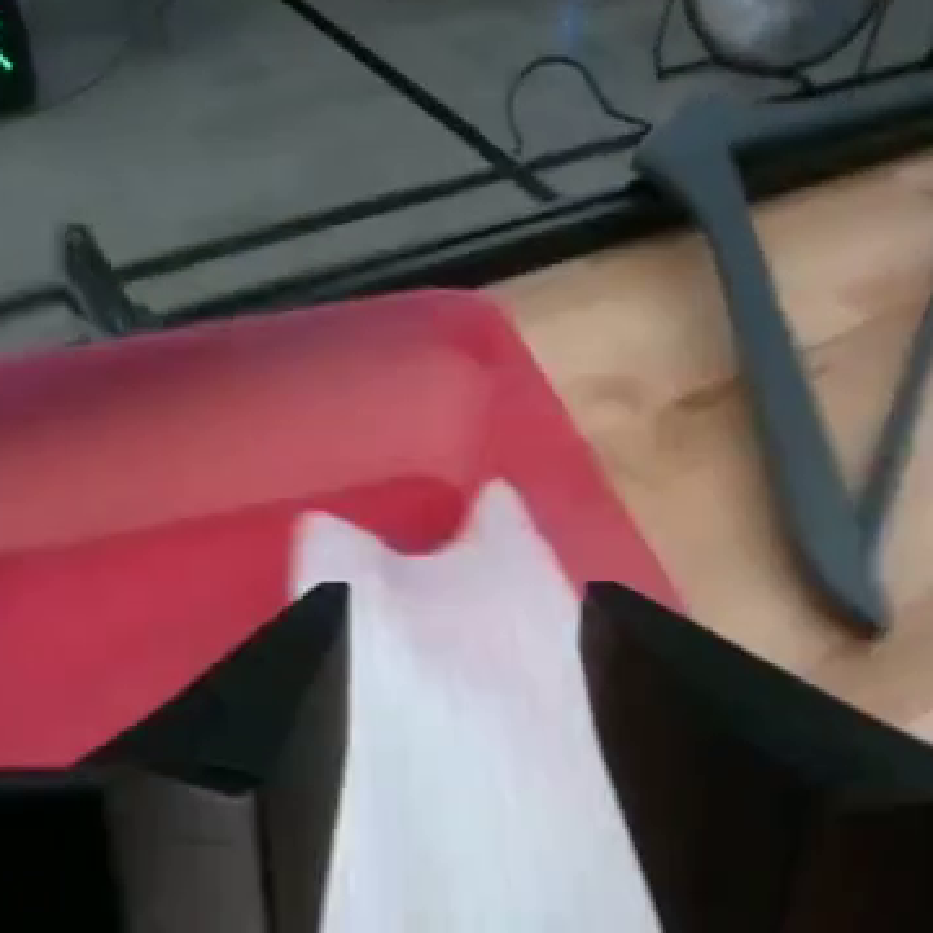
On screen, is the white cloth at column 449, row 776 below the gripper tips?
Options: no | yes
yes
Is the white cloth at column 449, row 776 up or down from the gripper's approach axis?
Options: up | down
down
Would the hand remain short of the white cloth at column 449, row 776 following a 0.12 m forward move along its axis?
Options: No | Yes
No
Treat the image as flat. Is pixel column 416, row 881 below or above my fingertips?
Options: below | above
below
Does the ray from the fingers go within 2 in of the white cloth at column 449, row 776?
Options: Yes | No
No
